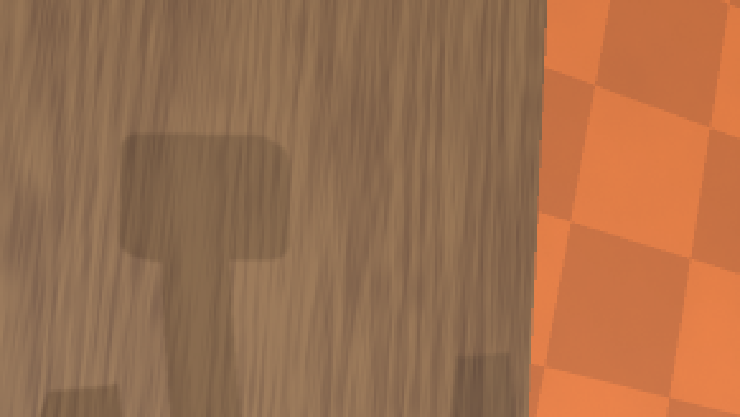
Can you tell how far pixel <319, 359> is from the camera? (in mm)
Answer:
208mm
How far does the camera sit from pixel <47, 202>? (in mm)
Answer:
192mm
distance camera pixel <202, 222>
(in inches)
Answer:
8.0in
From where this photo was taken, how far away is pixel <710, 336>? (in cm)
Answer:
25.2cm
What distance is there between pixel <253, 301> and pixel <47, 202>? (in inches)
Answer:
2.3in
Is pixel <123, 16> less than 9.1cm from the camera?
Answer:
no
